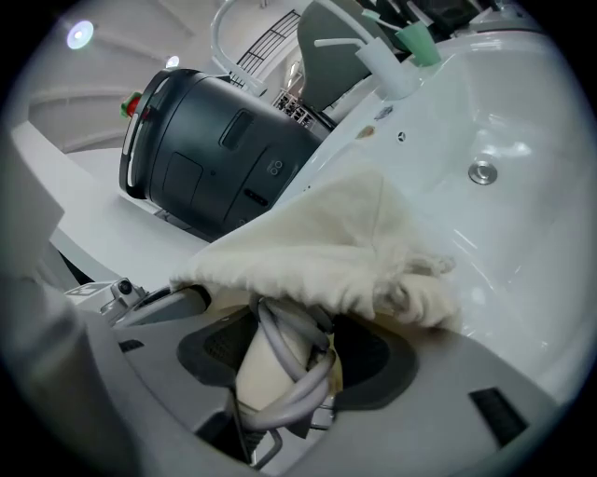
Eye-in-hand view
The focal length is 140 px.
What distance separates the spot at (265, 196) from the camera? Give it in cm. Answer in a sentence.
Answer: Relative to the camera, the spot at (265, 196) sits at a depth of 45.1 cm.
What distance separates the spot at (400, 175) from the camera? Give it in cm. Answer in a sentence.
Answer: Relative to the camera, the spot at (400, 175) sits at a depth of 16.1 cm.
What distance separates the spot at (300, 361) from the camera? Give it in cm. Answer in a sentence.
Answer: Relative to the camera, the spot at (300, 361) sits at a depth of 6.3 cm.
What distance separates the spot at (227, 202) from the camera? Give it in cm. Answer in a sentence.
Answer: Relative to the camera, the spot at (227, 202) sits at a depth of 44.2 cm.
What distance separates the cream hair dryer at (266, 359) from the camera? Give it in cm. Answer in a sentence.
Answer: Relative to the camera, the cream hair dryer at (266, 359) sits at a depth of 6.1 cm.
What distance separates the spot at (192, 196) from the camera? Give it in cm. Answer in a sentence.
Answer: Relative to the camera, the spot at (192, 196) sits at a depth of 40.7 cm.
